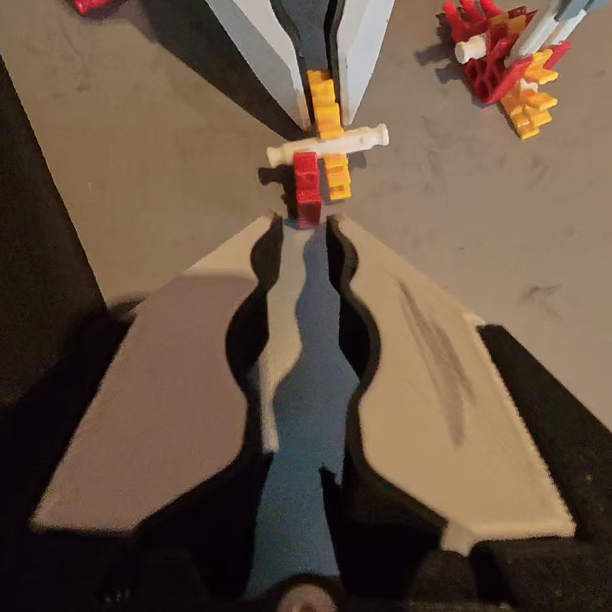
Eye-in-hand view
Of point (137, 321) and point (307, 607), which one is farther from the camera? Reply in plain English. Between point (307, 607) and point (137, 321), the one lying at greater depth is point (137, 321).
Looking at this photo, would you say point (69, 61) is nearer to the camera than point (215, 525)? No
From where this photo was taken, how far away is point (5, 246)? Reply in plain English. From the look of it, point (5, 246) is 13.5 cm from the camera.
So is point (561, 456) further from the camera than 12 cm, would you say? No
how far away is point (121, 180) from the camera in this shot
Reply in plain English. The z-distance from the camera to point (121, 180) is 15.9 cm.
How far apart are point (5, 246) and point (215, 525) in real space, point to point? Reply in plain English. The distance of point (5, 246) from point (215, 525) is about 10.1 cm.
